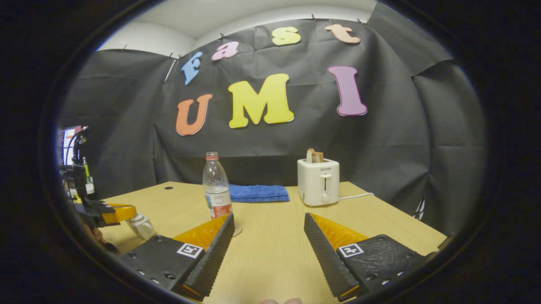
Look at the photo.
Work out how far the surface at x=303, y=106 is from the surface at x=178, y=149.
860 mm

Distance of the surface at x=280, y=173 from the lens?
713 mm

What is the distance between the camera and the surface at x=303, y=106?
669 mm

